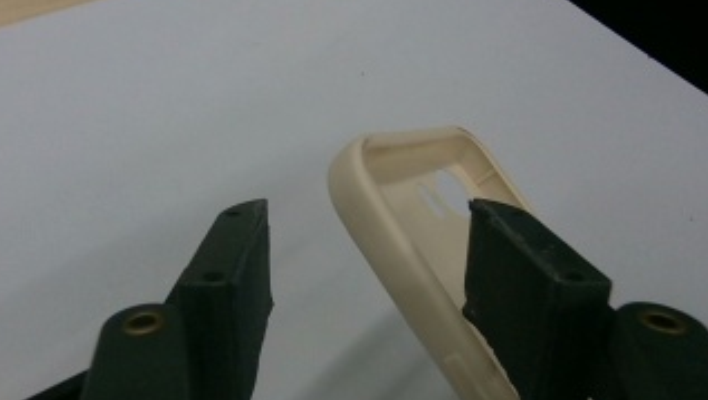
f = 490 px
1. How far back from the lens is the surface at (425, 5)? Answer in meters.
around 0.372 meters
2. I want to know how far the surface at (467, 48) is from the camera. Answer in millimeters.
around 354 millimeters
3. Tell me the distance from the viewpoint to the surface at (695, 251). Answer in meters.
around 0.294 meters
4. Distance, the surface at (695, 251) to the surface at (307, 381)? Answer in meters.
around 0.244 meters
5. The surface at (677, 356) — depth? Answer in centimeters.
around 6.3 centimeters
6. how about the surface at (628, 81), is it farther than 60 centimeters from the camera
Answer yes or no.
no
